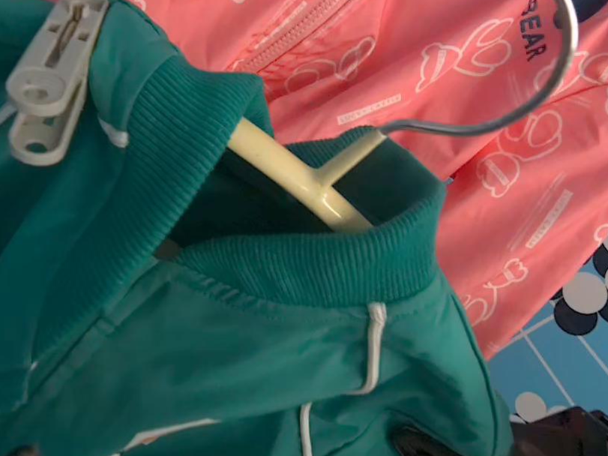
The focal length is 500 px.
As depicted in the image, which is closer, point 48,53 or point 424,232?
point 48,53

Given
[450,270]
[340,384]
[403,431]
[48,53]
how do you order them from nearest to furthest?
[48,53], [340,384], [403,431], [450,270]

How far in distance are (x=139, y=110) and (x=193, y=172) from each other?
2.1 centimetres

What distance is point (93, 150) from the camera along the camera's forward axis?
136mm

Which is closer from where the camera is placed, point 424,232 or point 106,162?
point 106,162

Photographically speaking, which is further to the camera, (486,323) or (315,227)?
(486,323)

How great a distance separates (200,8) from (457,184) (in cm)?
20.0

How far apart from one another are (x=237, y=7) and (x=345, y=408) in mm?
221

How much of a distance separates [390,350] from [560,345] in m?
0.58

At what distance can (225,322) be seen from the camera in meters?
0.16

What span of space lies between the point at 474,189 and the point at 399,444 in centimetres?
17.0

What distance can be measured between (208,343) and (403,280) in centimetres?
6.4

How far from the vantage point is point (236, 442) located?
247 mm

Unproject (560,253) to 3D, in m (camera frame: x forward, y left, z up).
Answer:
(0.356, -0.170, -0.014)

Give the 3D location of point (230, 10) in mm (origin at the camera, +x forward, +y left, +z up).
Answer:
(300, 46, 126)

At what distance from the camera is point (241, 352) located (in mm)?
162

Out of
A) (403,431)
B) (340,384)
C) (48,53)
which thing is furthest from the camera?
(403,431)

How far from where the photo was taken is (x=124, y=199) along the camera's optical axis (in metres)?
0.13

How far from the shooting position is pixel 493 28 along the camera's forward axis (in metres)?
0.31

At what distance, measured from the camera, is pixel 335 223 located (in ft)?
0.51

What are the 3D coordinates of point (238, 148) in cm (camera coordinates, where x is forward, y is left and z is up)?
(13.8, 1.9, 2.1)

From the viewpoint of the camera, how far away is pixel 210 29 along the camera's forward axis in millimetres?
303

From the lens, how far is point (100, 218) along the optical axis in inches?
5.24
